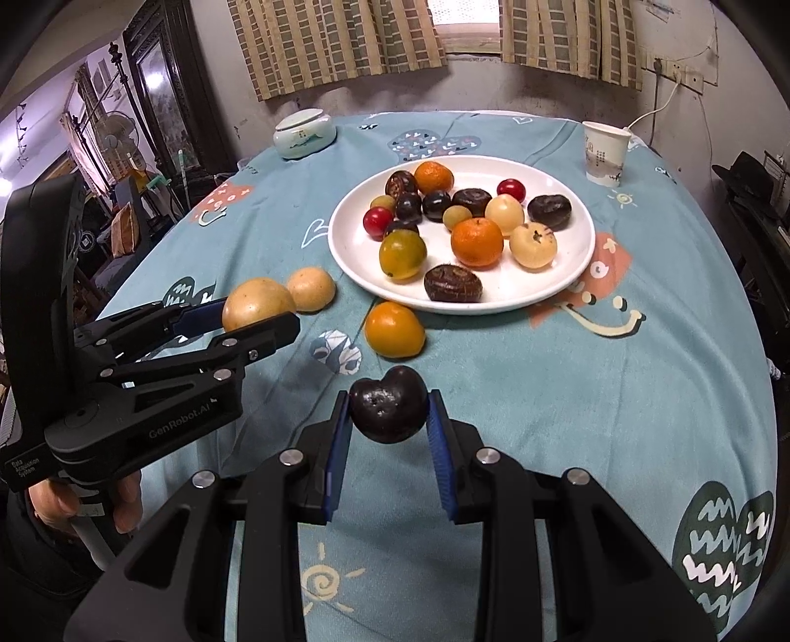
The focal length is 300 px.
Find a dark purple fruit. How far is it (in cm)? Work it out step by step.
Pixel: (389, 405)
Edges: (380, 379), (403, 441)
Size in the image = √((403 - 380)² + (441 - 379)²) = 66 px
Actual size ≈ 2.5 cm
Distance from the camera = focal length · actual size / size in the image = 300 · 2.5 / 66 = 11.4 cm
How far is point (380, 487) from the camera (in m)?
0.164
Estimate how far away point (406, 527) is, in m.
0.146
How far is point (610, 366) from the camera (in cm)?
17.2
